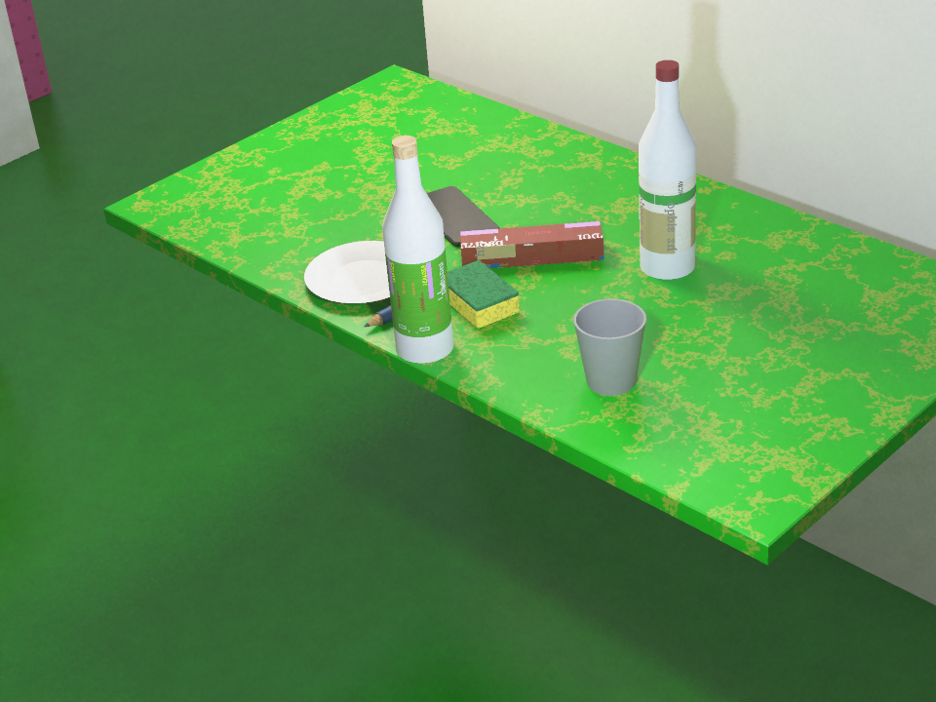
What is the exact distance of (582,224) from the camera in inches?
93.14

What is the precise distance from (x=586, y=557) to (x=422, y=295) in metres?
0.914

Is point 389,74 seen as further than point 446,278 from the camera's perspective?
Yes

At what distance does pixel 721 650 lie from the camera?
2.685 m

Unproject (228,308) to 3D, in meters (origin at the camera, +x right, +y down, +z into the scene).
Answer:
(-0.513, -0.091, 3.617)

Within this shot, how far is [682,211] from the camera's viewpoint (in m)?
2.245

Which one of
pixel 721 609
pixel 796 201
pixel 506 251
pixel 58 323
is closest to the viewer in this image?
pixel 506 251

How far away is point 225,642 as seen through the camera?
2779 millimetres

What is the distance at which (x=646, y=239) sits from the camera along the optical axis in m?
2.283

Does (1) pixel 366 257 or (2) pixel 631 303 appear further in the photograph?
(1) pixel 366 257

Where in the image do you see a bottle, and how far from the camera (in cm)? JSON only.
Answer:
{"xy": [416, 263], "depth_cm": 209.3}

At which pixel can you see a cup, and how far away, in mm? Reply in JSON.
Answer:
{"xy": [610, 344], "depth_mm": 2034}

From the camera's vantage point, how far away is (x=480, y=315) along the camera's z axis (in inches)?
87.50

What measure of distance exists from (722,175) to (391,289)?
2.377 feet

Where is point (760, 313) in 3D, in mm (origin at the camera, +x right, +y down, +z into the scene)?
(384, -49, 2219)

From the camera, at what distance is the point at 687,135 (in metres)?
2.203

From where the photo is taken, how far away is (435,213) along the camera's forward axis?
2088 millimetres

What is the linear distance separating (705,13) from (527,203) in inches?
15.20

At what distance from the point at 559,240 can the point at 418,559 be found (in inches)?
31.54
